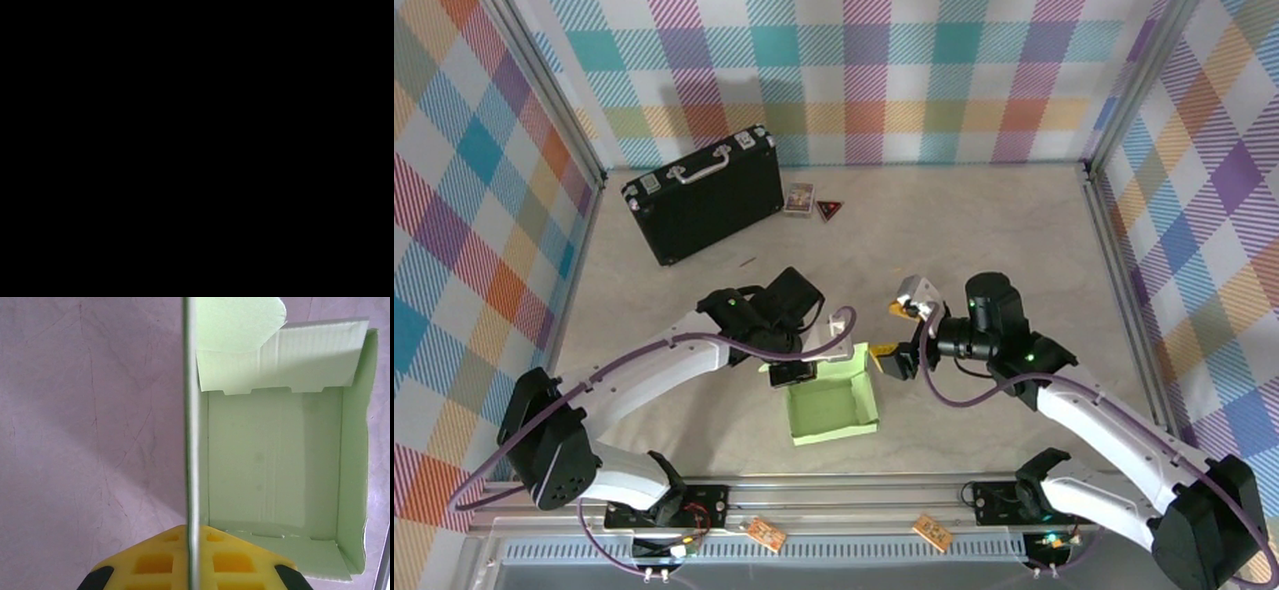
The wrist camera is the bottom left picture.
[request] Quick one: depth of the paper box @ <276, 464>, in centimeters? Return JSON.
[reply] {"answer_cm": 19.7}
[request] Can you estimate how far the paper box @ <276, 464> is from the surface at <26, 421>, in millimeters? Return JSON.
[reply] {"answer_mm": 222}
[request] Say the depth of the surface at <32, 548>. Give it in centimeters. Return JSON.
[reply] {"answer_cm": 23.0}
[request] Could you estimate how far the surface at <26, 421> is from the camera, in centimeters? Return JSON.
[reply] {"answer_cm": 22.0}
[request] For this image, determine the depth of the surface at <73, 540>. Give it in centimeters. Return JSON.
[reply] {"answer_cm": 22.5}
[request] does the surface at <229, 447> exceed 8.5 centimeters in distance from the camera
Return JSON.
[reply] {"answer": true}
